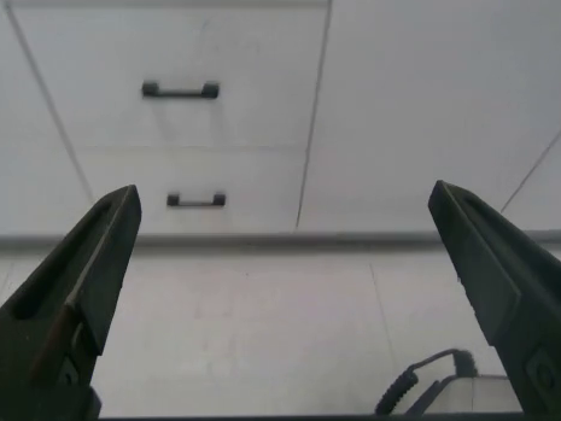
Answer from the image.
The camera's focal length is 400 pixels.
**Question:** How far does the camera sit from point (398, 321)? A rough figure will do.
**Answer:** 74 centimeters.

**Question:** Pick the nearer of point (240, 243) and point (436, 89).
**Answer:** Point (436, 89).

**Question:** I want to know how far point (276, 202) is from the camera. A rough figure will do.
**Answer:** 67 centimeters.

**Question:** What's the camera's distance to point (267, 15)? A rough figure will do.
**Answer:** 45 centimeters.

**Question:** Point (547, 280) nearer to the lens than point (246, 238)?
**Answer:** Yes.

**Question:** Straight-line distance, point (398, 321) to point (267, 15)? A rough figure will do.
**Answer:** 57 centimeters.

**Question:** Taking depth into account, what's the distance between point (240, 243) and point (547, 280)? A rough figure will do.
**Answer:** 73 centimeters.

